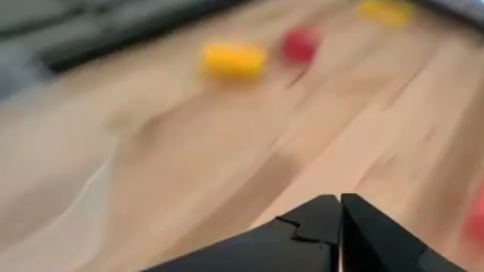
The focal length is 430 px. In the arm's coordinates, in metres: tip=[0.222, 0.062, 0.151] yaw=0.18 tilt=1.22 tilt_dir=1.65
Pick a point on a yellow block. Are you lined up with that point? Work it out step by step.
Yellow block: pixel (234, 61)
Going straight down, the gripper lands: below the picture
Gap right in the picture ≈ -0.039 m
Gap up in the picture ≈ 0.311 m
Picture right, in the arm's axes = (cos(yaw), sin(yaw)) = (cos(0.18), sin(0.18)) = (0.984, 0.179)
Picture up, in the arm's axes = (-sin(yaw), cos(yaw)) = (-0.179, 0.984)
Move = gap right × picture right + gap up × picture up = -0.039 × (0.984, 0.179) + 0.311 × (-0.179, 0.984) = (-0.094, 0.299) m
New position = tip + move = (0.222, 0.062) + (-0.094, 0.299) = (0.128, 0.361) m
Length of the move = √((-0.094)² + 0.299²) = 0.313 m
Lined up (within 0.02 m)? 0.313 ≥ 0.02, so no
